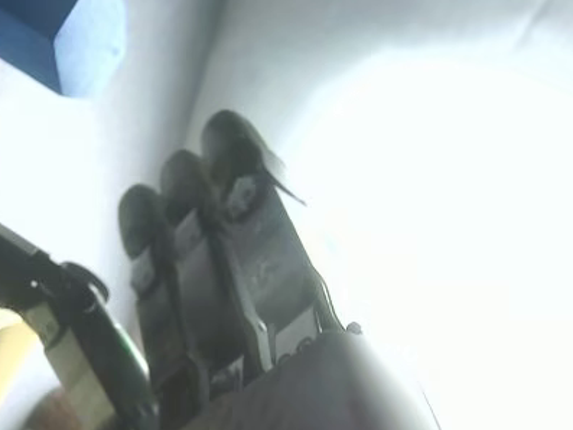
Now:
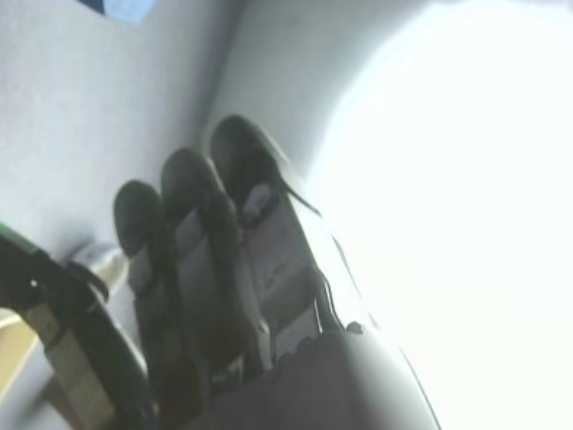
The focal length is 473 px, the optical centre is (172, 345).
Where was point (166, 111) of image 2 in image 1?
[136, 158]
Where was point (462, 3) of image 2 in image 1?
[404, 60]
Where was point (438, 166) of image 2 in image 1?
[392, 206]
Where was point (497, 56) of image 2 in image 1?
[438, 108]
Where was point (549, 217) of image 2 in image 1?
[496, 252]
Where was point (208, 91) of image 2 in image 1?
[177, 137]
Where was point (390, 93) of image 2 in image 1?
[344, 139]
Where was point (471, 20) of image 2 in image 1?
[413, 75]
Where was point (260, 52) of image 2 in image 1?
[224, 101]
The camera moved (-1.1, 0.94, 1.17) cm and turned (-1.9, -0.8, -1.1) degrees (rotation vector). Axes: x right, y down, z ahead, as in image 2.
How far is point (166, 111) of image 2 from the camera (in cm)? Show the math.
Same point in image 1: (136, 158)
Lens distortion: small
Without the rotation = (136, 158) rotated by (1.9, 0.8, 1.1) degrees = (146, 139)
Disparity in y = 139 - 111 = 28 px
Pixels from centre = 139 - 345 = -206 px
Depth = (focal length * move down - pixels from centre * move ahead) / disparity = (473 * 0.94 - (-206) * 1.17) / 28 = (444.62 - (-241.02)) / 28 = 685.64 / 28 = 24.5 cm
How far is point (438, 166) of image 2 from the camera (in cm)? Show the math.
Same point in image 1: (392, 206)
Lens distortion: small
Without the rotation = (392, 206) rotated by (1.9, 0.8, 1.1) degrees = (405, 192)
Disparity in x = 405 - 438 = -33 px
Pixels from centre = 405 - 172 = 233 px
Depth = (focal length * move right - pixels from centre * move ahead) / disparity = (473 * (-1.1) - 233 * 1.17) / (-33) = (-520.3 - 272.61) / (-33) = -792.91 / (-33) = 24.0 cm
